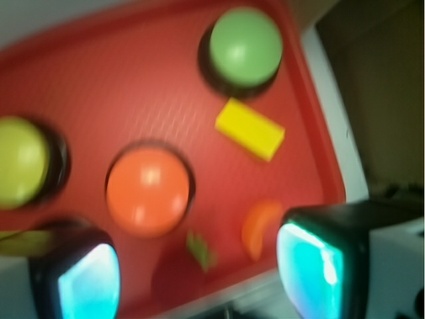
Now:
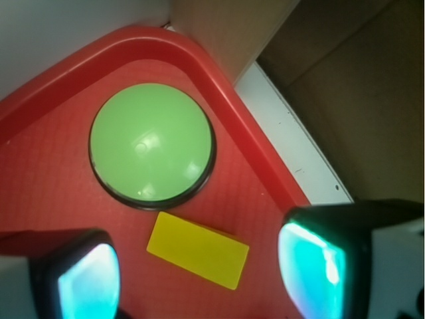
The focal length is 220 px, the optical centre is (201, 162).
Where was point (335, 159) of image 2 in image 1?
[351, 113]
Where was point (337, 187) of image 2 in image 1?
[347, 132]
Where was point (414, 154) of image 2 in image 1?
[405, 108]
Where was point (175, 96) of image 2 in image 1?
[266, 24]
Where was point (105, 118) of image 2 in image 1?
[222, 23]
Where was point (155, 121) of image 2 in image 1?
[252, 34]
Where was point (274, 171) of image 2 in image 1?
[310, 96]
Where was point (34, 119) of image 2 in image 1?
[167, 18]
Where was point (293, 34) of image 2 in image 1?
[344, 17]
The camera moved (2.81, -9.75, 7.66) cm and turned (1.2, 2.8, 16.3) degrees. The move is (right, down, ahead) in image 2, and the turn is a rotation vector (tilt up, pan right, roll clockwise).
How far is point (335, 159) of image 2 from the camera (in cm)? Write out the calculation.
In image 1: (351, 113)
Lens distortion: too large to triangulate
Estimated depth ~ 18.5 cm
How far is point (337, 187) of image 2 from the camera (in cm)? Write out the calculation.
In image 1: (347, 132)
Lens distortion: too large to triangulate
Estimated depth ~ 18.4 cm
